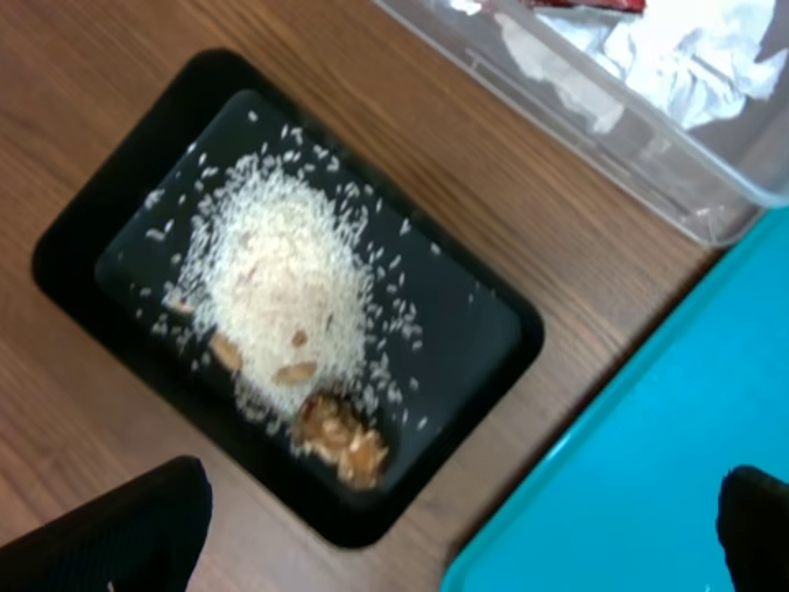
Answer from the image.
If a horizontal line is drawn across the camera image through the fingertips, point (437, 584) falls below it.
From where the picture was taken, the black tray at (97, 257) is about 13.9 inches away.
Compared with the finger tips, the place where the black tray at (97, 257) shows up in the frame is higher.
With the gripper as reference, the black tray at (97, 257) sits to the left.
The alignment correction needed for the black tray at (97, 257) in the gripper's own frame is 9.7 inches left and 2.3 inches down.
